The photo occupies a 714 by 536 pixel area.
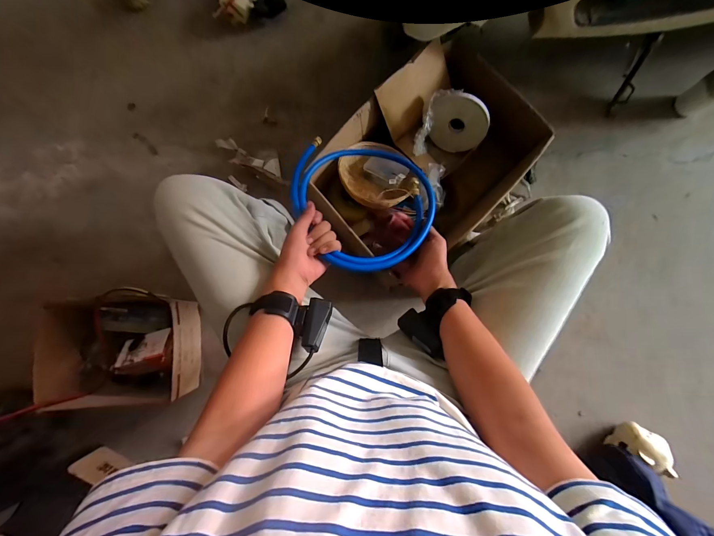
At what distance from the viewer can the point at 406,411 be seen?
0.289 metres

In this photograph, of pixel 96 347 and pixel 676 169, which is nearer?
pixel 96 347

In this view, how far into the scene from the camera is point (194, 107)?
37.93 inches

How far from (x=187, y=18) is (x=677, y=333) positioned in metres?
1.756

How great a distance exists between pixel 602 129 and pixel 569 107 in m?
0.124

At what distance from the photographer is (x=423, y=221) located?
0.530 metres

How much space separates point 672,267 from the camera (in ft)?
3.110

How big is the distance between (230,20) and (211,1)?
0.298 feet

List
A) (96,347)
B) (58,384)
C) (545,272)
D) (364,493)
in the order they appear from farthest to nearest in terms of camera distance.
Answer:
(96,347)
(58,384)
(545,272)
(364,493)

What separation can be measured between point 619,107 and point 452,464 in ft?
3.990

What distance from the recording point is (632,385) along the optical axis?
0.935 metres

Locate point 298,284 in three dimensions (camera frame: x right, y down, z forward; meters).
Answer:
(-0.084, 0.024, 0.453)

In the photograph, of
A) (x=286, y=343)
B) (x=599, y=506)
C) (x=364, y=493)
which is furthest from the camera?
(x=286, y=343)

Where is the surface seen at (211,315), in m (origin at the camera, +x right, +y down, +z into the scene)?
(-0.207, 0.067, 0.451)

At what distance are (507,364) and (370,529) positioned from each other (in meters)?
0.257

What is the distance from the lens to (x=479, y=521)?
0.182m

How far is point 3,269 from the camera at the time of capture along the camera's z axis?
899 millimetres

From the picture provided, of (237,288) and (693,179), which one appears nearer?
(237,288)

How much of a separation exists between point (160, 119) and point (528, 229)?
1054mm

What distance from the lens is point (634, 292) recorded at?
941 millimetres

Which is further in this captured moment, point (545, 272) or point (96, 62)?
point (96, 62)

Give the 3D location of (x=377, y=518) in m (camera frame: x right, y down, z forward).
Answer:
(0.012, 0.142, 0.179)

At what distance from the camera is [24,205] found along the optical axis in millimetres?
934
